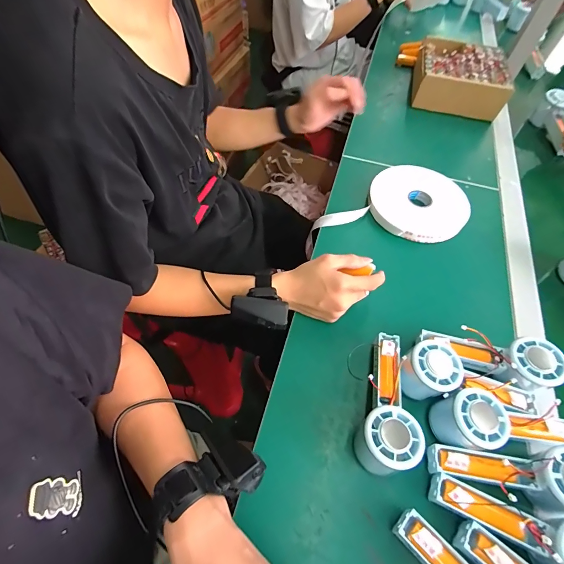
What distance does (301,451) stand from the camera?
1.235ft

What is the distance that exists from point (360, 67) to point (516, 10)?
47.8 centimetres

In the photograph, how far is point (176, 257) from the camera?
50.3 centimetres

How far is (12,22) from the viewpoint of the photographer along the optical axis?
266mm

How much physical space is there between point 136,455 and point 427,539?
278mm

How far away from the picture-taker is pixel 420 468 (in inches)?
14.21

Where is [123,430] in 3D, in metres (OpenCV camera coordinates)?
(-0.149, 0.139, 0.308)

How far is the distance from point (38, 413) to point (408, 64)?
101.9 centimetres

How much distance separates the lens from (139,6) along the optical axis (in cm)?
31.6

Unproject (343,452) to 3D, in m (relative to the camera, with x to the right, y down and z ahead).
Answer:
(0.069, 0.191, 0.368)

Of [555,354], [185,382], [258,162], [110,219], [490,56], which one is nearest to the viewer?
[110,219]

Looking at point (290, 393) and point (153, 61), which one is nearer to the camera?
point (153, 61)

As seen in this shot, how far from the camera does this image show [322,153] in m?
1.309

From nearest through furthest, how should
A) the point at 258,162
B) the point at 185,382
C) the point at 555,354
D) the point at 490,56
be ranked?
1. the point at 555,354
2. the point at 490,56
3. the point at 185,382
4. the point at 258,162

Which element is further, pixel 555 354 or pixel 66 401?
pixel 555 354

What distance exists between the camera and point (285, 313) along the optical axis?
1.300 ft

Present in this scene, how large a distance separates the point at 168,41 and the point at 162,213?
194 mm

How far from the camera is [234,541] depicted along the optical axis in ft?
0.840

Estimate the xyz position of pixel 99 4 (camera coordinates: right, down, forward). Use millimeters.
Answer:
(-164, -250, 295)

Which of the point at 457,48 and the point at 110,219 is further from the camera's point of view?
the point at 457,48

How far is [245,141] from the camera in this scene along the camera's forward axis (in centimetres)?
65.4

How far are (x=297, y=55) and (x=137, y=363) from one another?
40.17 inches

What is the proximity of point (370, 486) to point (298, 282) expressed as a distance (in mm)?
241
